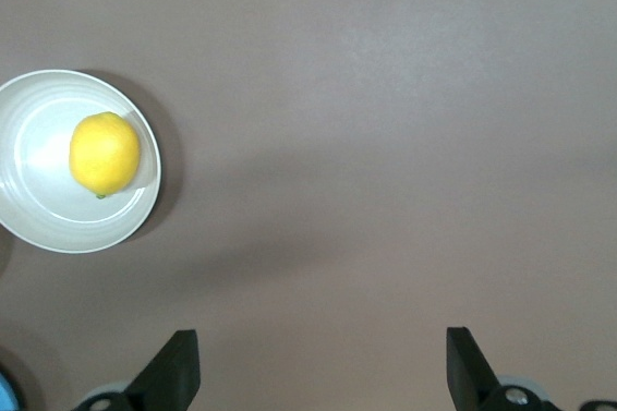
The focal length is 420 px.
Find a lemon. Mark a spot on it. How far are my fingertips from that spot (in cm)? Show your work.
Where the fingertips would meet: pixel (323, 334), depth ≈ 16.4 cm
Lemon: pixel (105, 148), depth ≈ 41.1 cm
Ahead = object depth - fingertip depth = 41.1 - 16.4 = 24.7 cm
Right of the fingertips ≈ -23.1 cm
Down from the fingertips ≈ -9.1 cm
Distance = sqrt(ahead^2 + right^2 + down^2) = sqrt(24.7^2 + (-23.1)^2 + (-9.1)^2) = 35.0 cm
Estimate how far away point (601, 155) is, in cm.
49.2
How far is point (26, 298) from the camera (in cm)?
49.5
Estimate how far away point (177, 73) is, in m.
0.462
